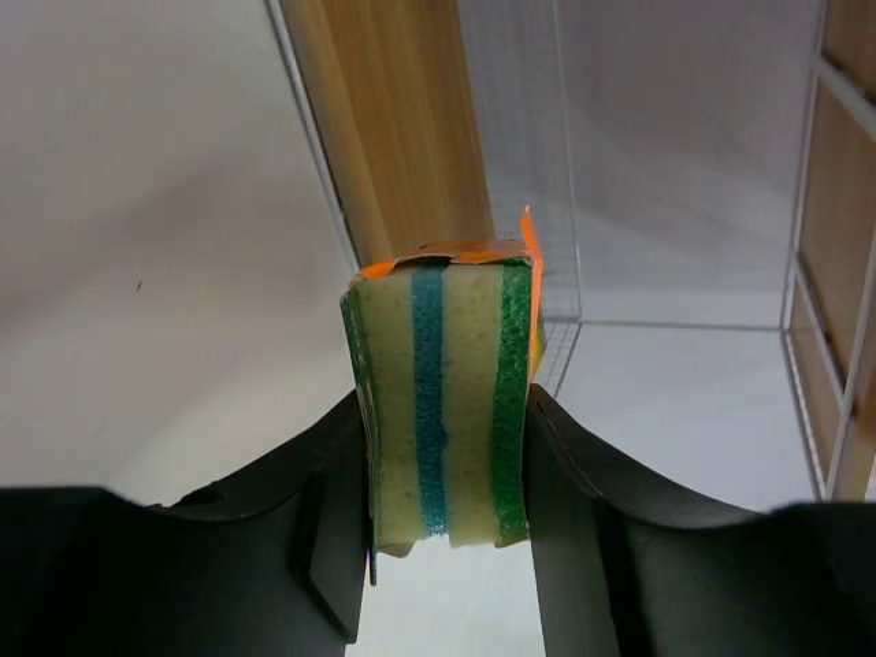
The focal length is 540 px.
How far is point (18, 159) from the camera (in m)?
0.148
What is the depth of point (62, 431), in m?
0.161
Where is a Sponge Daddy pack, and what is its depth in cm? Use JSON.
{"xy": [442, 320], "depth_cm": 11.5}
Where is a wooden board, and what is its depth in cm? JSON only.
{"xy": [385, 69], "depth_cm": 29.4}
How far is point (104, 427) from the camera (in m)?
0.173
